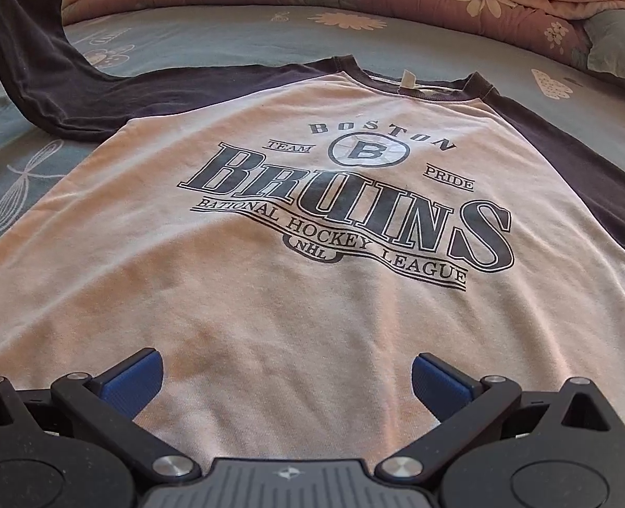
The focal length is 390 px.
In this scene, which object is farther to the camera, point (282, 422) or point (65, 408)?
point (282, 422)

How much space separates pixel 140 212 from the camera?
242 mm

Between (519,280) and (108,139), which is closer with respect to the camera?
(519,280)

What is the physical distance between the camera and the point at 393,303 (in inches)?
7.45

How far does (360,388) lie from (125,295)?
125 millimetres

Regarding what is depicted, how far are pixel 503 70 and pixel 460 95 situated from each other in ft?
0.682

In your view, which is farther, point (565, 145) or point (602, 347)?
point (565, 145)

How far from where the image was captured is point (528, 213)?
0.242 metres

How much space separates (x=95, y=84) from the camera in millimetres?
408

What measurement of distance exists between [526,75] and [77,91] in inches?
24.79

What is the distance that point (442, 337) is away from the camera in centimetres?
17.7

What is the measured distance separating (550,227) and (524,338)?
101 millimetres

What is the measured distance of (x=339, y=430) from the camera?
0.482 ft

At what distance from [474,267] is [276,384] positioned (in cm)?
12.7

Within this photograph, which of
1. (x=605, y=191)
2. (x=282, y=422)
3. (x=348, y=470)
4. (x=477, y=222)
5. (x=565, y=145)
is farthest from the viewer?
(x=565, y=145)

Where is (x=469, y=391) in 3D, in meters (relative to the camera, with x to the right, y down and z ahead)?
(0.042, 0.036, 0.092)

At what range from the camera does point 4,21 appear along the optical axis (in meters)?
0.267

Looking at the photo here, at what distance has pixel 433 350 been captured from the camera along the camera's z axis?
0.565 ft

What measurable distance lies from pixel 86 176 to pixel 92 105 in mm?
169

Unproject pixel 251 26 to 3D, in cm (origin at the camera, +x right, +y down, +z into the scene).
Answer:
(-10.4, -41.1, 60.9)

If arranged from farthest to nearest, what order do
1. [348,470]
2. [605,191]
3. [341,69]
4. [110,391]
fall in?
[341,69]
[605,191]
[110,391]
[348,470]

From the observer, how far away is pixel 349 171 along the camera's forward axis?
0.851 ft

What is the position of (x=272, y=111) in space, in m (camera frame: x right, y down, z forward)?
(-0.035, -0.130, 0.339)
